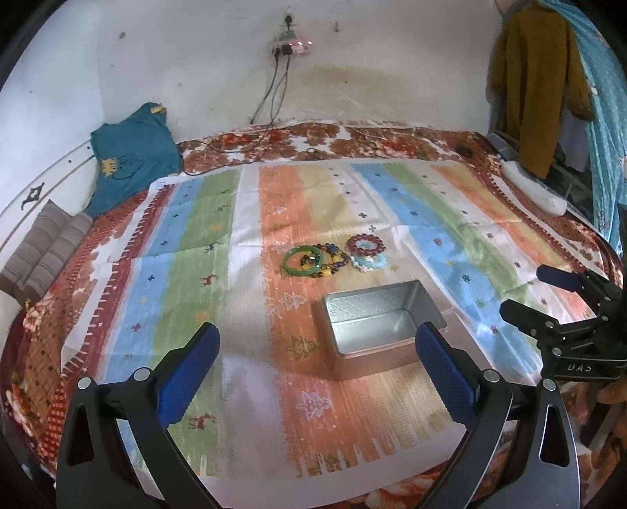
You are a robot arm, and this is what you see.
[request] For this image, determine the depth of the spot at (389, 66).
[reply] 82.2 cm
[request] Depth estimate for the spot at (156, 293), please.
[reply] 36.1 cm
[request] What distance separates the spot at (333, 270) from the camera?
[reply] 42.4 cm
